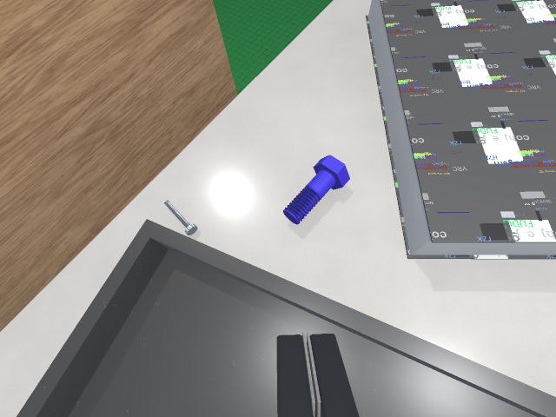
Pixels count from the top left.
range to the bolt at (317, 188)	15.2 cm
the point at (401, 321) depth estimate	13.6 cm
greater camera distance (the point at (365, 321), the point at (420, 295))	The point at (420, 295)
